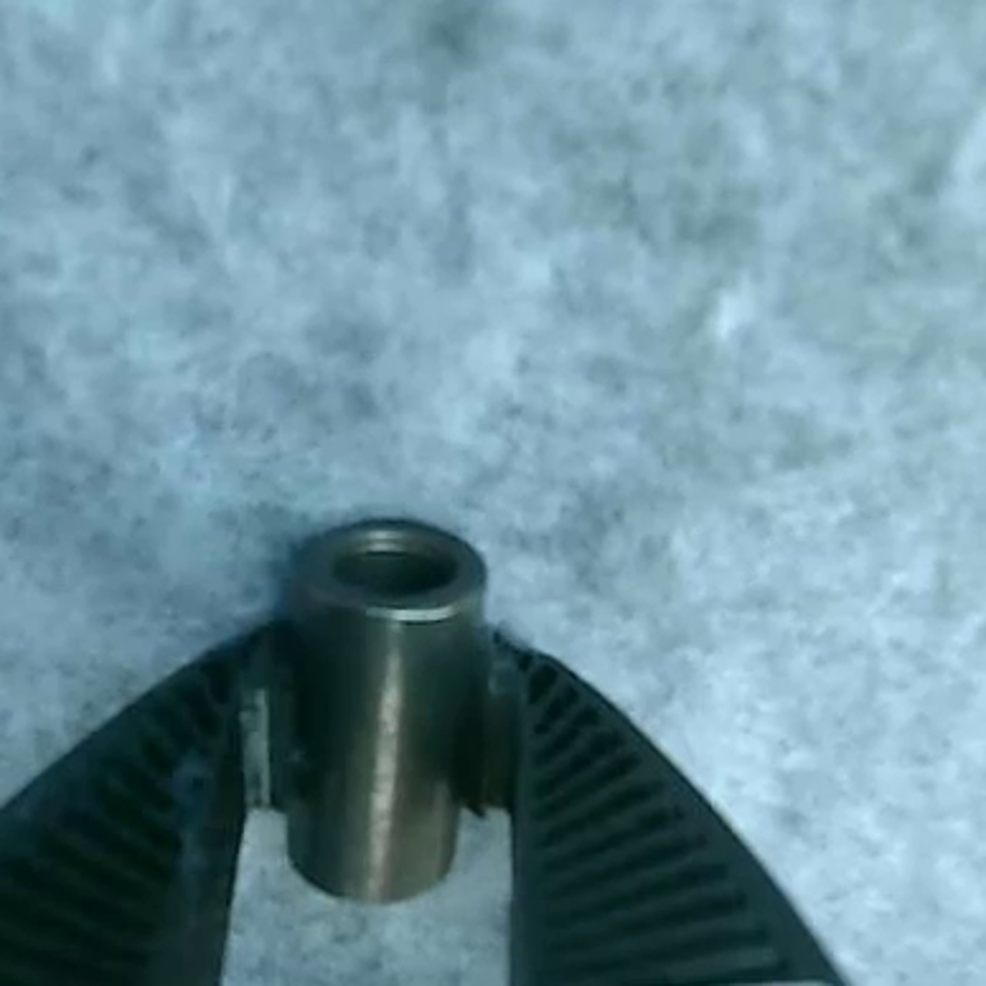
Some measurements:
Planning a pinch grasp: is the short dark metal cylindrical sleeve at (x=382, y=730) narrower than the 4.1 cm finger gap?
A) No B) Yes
B) Yes
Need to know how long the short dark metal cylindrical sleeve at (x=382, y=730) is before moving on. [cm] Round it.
4 cm.
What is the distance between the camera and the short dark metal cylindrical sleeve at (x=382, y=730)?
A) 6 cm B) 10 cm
B) 10 cm
